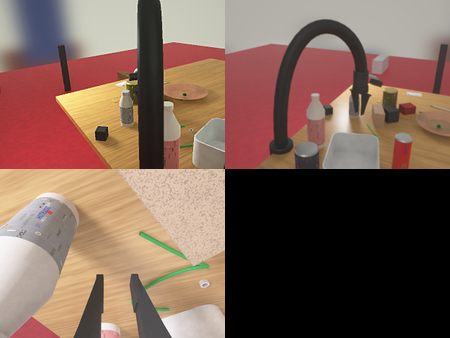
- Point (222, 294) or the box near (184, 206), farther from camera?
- Point (222, 294)
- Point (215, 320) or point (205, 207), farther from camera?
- Point (215, 320)
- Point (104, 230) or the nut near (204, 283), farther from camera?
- The nut near (204, 283)
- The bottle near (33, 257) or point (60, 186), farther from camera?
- Point (60, 186)
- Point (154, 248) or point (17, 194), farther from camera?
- Point (154, 248)
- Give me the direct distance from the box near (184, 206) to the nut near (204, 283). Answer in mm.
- 188 millimeters
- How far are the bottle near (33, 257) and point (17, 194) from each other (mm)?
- 109 millimeters
